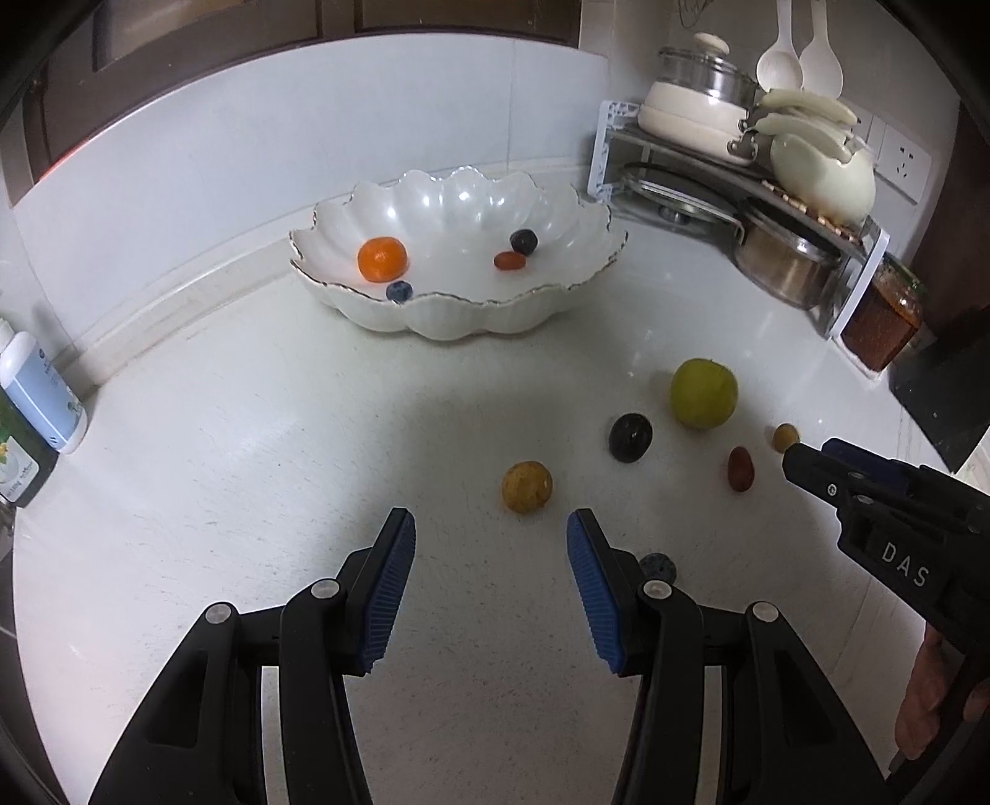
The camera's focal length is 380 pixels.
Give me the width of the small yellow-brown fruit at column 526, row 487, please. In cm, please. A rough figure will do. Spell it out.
Three centimetres
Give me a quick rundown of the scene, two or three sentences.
A pale kitchen counter has a white scalloped bowl with some fruit in it, and more small fruits are scattered on the counter to the right. Two black gripper jaws with blue pads are in the foreground, and a second black gripper marked DAS comes in from the right with a hand below it. Pots sit on a small rack at the back right, and bottles stand at the left edge.
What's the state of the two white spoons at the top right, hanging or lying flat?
Hanging up
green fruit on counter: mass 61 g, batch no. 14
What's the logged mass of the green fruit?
61 g
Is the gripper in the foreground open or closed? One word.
Open
